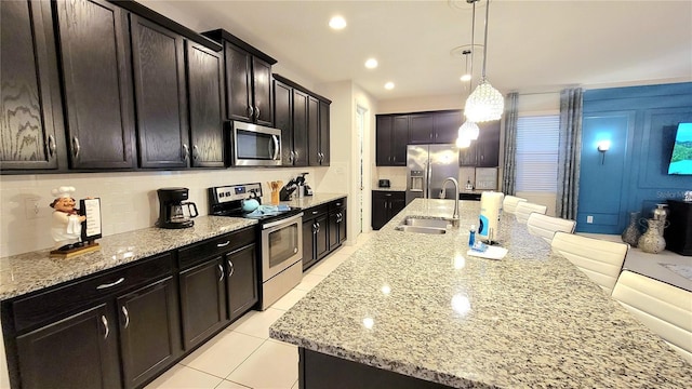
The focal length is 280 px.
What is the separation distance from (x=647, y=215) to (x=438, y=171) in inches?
138

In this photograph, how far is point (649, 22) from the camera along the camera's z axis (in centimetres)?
279

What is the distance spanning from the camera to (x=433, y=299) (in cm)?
105

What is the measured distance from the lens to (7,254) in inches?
60.1

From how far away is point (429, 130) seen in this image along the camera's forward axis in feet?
18.9

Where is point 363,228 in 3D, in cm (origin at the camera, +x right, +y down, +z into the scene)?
(36, 69, 578)

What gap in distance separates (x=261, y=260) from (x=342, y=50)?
258 centimetres

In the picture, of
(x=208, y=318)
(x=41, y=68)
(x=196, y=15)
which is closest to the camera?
(x=41, y=68)

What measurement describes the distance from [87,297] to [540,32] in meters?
4.30

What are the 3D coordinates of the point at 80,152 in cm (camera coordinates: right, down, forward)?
(-150, -24, 160)

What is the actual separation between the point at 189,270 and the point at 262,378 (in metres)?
0.88

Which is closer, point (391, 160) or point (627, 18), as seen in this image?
point (627, 18)

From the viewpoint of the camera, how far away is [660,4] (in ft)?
8.13

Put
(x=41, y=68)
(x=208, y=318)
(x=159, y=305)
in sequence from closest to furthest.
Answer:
(x=41, y=68) < (x=159, y=305) < (x=208, y=318)

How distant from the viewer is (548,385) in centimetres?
63

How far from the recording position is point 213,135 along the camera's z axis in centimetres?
251

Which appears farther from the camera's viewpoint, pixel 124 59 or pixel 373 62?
pixel 373 62

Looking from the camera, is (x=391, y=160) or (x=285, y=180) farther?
(x=391, y=160)

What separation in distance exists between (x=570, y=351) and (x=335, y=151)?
434 cm

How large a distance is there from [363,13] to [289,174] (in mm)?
2346

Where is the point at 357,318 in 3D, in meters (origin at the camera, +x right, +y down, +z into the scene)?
(0.04, 0.40, 0.92)

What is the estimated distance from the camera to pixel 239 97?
9.05ft

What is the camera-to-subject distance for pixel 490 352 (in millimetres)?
751
